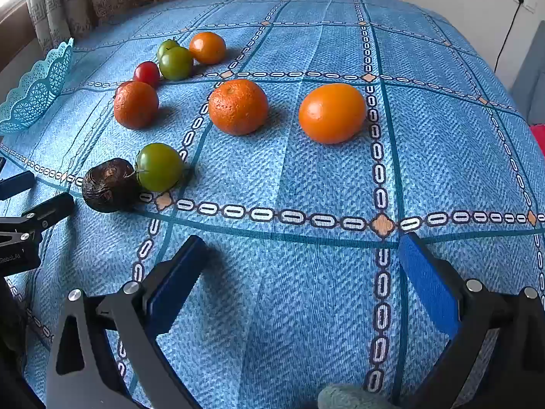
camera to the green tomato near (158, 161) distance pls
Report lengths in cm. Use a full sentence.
The depth of the green tomato near (158, 161) is 11.4 centimetres.
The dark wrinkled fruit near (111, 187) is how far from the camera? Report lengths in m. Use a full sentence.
The camera is separated from the dark wrinkled fruit near (111, 187) by 0.103 metres.
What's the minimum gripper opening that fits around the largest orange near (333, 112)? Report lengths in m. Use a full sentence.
From the image, the width of the largest orange near (333, 112) is estimated at 0.039 metres.
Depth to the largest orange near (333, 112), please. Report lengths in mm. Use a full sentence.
The distance from the camera to the largest orange near (333, 112) is 127 millimetres.
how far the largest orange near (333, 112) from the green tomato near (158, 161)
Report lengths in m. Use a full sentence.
In the real scene, the largest orange near (333, 112) and the green tomato near (158, 161) are separated by 0.101 metres, point to point.
